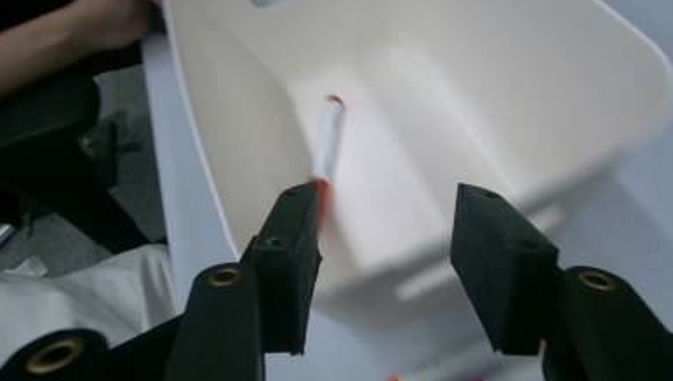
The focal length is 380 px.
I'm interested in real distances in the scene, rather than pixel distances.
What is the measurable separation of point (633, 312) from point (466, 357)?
0.19m

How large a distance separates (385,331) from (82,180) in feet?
1.41

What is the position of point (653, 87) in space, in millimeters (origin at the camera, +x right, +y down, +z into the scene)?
(120, -39, 138)

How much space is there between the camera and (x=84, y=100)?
393 mm

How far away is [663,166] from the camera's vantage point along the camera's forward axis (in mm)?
263

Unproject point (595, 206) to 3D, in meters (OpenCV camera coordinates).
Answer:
(0.184, 0.011, 0.261)

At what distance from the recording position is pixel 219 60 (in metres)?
0.28

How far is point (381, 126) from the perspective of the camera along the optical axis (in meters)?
0.32

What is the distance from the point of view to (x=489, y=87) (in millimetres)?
270

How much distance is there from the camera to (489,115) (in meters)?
0.28

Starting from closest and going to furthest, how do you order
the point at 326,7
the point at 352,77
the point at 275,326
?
the point at 275,326
the point at 326,7
the point at 352,77

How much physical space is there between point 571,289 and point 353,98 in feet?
0.98

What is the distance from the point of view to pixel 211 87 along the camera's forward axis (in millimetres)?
236

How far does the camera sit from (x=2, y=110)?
1.303ft

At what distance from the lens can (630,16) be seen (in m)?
0.33

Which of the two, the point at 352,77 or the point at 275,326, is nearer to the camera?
the point at 275,326

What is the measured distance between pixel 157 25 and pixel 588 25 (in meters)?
0.45

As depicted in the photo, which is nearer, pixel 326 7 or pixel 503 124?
pixel 503 124

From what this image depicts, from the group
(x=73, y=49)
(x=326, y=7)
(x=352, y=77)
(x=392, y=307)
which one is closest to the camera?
(x=392, y=307)

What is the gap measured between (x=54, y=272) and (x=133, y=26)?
1090 millimetres

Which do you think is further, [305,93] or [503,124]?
[305,93]

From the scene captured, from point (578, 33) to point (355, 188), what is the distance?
0.582 feet

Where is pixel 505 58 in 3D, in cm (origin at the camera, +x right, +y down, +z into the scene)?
(10.9, -8.5, 23.8)
